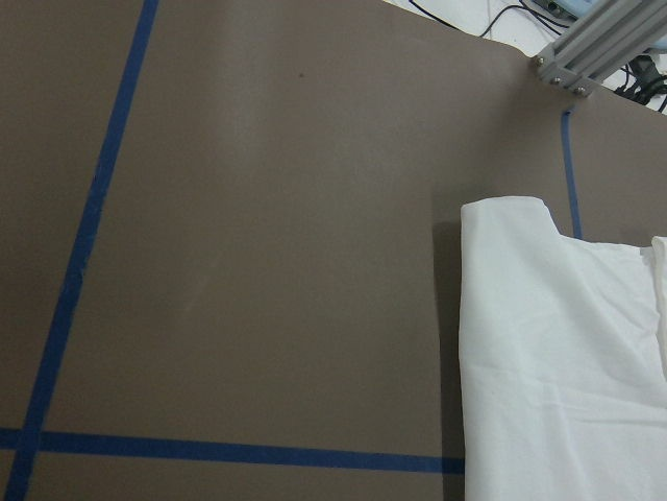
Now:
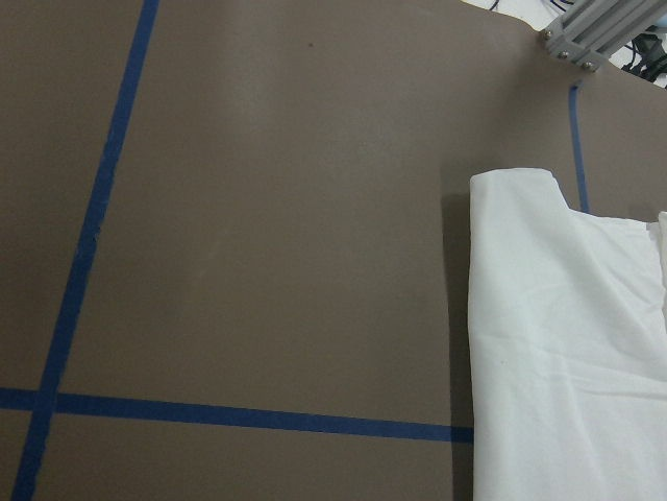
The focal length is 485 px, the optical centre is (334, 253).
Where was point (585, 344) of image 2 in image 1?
[577, 373]
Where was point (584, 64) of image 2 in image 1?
[576, 89]
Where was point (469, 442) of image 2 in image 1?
[460, 473]
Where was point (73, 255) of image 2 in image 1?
[61, 289]
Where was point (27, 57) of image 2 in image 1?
[19, 92]
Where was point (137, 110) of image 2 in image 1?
[127, 142]
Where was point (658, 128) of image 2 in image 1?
[650, 152]
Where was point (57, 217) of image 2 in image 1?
[46, 252]
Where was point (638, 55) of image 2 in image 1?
[632, 77]
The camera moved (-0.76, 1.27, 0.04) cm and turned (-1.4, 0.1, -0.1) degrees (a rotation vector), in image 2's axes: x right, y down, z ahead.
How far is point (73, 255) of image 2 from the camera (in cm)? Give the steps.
In image 1: (61, 289)
Lens distortion: small
Without the rotation = (61, 289) rotated by (1.4, -0.1, 0.1) degrees = (60, 277)
Parallax in y = 277 - 255 = 22 px
Pixels from centre = 277 - 253 = 24 px
Depth = (focal length · move down - pixels from centre · move ahead) / parallax = (485 · 1.27 - 24 · 0.04) / 22 = (615.95 - 0.96) / 22 = 614.99 / 22 = 28.0 cm
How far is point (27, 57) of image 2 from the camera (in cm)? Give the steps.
In image 1: (19, 92)
Lens distortion: small
Without the rotation = (19, 92) rotated by (1.4, -0.1, 0.1) degrees = (15, 78)
Parallax in y = 78 - 57 = 21 px
Pixels from centre = 78 - 253 = -175 px
Depth = (focal length · move down - pixels from centre · move ahead) / parallax = (485 · 1.27 - (-175) · 0.04) / 21 = (615.95 - (-7)) / 21 = 622.95 / 21 = 29.7 cm
